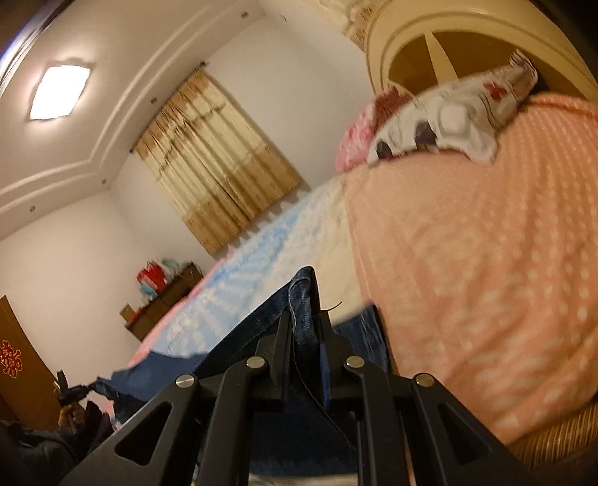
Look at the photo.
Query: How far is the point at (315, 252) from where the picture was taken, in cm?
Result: 46.4
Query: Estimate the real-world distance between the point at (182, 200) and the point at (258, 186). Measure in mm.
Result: 1058
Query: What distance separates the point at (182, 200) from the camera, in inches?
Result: 102.4
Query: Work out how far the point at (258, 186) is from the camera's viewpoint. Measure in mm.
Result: 2442
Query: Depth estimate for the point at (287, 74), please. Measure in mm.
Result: 1904
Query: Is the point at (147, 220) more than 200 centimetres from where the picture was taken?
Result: Yes
